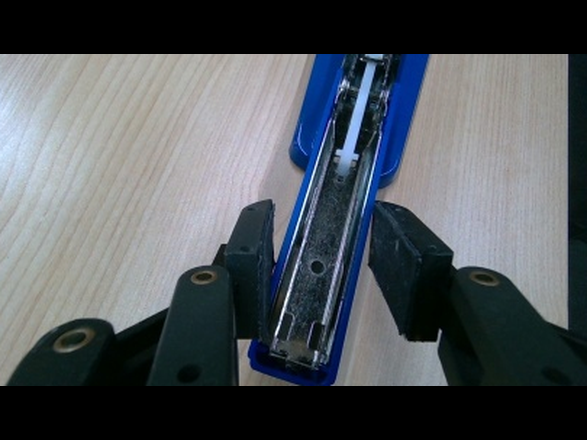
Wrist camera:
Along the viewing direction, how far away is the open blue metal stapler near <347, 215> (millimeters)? about 102 millimeters
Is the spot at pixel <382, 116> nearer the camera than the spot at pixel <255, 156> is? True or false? true
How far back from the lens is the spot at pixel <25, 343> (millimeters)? about 118 millimeters
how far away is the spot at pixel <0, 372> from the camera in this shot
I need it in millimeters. about 114 millimeters
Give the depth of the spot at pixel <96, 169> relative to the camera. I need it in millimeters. about 143 millimeters
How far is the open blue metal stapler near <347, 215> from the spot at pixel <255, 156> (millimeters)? about 65 millimeters
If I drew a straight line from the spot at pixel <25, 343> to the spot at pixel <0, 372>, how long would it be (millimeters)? about 11 millimeters
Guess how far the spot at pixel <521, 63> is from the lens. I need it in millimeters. about 174 millimeters
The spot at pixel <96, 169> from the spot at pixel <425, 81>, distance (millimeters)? about 170 millimeters
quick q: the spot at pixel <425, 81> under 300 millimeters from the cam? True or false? true
